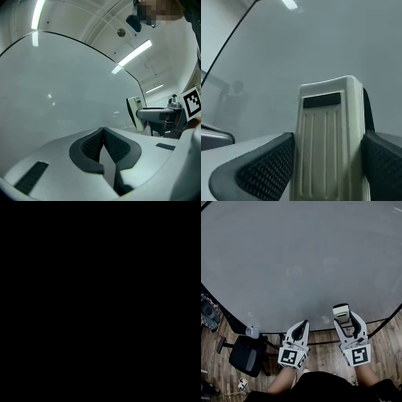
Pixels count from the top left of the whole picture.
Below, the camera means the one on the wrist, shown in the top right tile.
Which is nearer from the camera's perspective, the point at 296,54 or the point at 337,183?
the point at 337,183

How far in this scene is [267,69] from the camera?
371 mm

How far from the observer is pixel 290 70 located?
322 mm

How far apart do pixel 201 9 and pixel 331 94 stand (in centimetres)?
334.4

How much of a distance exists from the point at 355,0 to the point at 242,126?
1.351ft

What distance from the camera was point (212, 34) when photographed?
8.603 ft

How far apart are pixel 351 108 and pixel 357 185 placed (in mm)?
53

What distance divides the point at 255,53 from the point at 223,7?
3.13 metres

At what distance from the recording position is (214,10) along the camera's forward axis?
96.80 inches

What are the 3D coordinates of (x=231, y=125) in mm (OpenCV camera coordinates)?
(-176, 67, 376)

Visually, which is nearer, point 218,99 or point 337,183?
point 337,183

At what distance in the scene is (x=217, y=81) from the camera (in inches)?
19.99

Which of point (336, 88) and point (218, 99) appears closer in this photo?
point (336, 88)

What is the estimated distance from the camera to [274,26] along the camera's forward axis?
43.4 centimetres

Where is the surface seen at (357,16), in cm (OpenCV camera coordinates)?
(11.9, -18.2, 26.8)

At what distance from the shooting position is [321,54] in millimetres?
289

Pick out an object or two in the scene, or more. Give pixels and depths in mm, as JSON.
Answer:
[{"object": "eraser", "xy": [328, 155], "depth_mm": 103}]

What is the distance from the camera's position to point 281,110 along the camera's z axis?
298 millimetres
